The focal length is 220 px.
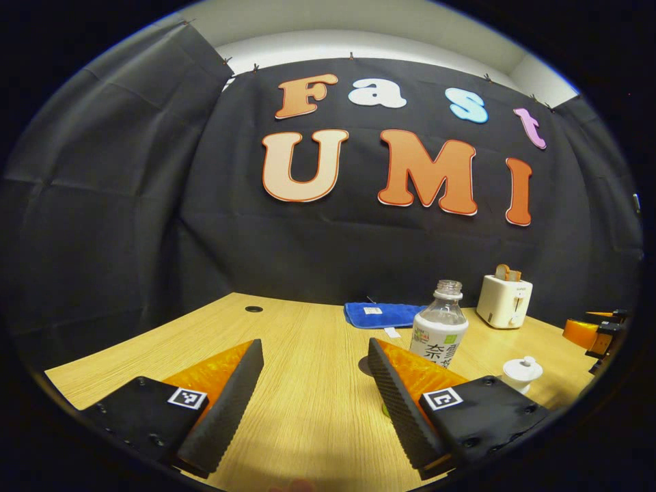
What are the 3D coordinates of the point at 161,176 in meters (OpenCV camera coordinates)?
(-0.681, -0.334, 0.668)

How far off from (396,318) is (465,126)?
948 mm

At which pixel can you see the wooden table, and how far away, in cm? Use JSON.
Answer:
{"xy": [301, 410], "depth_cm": 21.6}

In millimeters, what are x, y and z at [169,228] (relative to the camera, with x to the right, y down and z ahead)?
(-688, -91, 767)

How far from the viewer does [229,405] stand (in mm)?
65

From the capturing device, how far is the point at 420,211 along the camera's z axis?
0.746m

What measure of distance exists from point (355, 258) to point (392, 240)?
0.155m

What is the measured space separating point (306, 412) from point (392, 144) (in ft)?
2.989

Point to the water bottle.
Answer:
(439,329)

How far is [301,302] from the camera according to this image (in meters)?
0.809

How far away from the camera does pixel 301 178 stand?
79.4cm

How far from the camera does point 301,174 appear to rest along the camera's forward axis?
31.28 inches

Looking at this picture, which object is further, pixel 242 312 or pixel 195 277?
pixel 195 277

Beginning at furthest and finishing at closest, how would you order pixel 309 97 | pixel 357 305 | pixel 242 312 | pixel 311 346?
pixel 309 97 > pixel 357 305 > pixel 242 312 > pixel 311 346

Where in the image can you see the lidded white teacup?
(521, 373)

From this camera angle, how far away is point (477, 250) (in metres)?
0.734

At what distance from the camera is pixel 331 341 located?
0.464 metres

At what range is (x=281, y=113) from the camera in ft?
2.706

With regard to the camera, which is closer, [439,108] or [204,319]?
[204,319]

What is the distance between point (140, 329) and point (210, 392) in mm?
945
